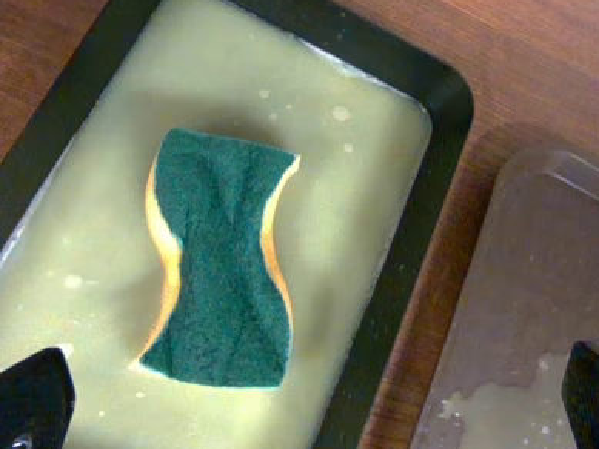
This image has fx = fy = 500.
To grab the green-and-yellow sponge at [220, 257], do I steer left or right?
left
Is the green-and-yellow sponge at [220, 257] still farther away than 30 centimeters along the line the tool tip is pointing?
Nope.
